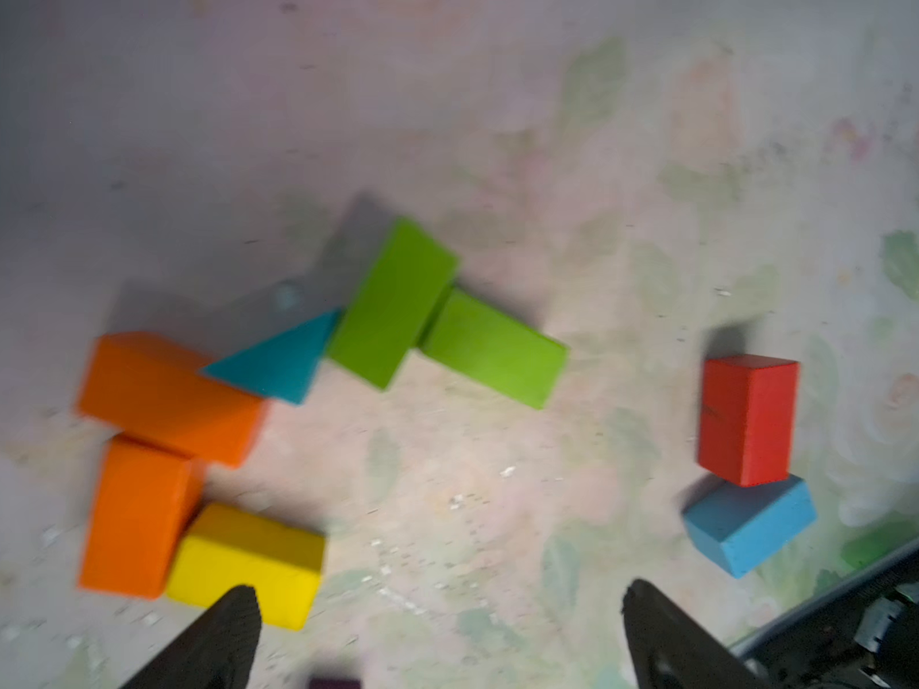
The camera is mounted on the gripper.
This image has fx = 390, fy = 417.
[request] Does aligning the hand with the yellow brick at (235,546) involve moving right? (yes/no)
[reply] No.
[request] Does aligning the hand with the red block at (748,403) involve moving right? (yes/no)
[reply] Yes.
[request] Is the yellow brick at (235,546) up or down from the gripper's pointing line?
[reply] Down.
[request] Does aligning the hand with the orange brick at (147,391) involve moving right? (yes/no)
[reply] No.
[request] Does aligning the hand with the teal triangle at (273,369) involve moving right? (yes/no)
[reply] No.
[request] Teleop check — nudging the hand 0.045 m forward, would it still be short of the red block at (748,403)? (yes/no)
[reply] Yes.
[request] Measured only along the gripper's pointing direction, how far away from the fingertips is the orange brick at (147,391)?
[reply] About 6 cm.
